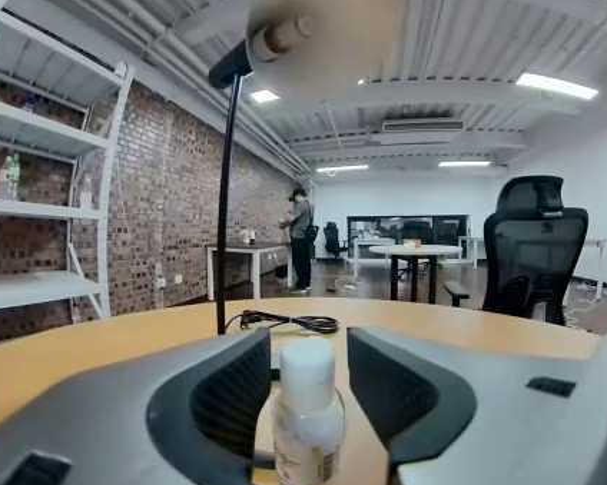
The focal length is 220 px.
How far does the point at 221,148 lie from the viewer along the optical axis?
287.2 centimetres

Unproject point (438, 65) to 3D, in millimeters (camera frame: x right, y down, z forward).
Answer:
(1727, -2200, 1921)

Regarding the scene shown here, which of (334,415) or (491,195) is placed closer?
(334,415)

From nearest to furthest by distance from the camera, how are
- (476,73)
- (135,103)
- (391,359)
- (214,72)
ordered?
(391,359)
(214,72)
(135,103)
(476,73)

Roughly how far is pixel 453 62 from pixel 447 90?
0.411 m

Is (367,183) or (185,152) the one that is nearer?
(185,152)

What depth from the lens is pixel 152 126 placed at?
178.9cm

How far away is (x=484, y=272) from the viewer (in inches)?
152.83

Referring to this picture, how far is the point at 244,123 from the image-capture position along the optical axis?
2.989 metres

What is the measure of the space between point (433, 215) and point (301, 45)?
17.608ft

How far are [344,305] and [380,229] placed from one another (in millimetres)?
4502

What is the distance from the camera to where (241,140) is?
3.248 m

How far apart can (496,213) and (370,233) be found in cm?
418.7

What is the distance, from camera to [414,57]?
1.880 m

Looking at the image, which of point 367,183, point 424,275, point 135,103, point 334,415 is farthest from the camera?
point 367,183

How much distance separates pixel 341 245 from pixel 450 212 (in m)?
2.716

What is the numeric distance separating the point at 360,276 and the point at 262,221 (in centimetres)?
223.7

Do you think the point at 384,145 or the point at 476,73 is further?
the point at 384,145

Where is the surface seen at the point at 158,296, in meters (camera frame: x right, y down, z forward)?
(-1.516, 0.599, 2.020)

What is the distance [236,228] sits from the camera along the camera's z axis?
3.369 meters

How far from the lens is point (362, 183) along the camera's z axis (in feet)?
15.619

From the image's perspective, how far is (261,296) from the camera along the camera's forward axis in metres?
3.007

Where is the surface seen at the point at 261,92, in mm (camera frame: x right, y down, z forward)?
(-451, -1570, 1930)
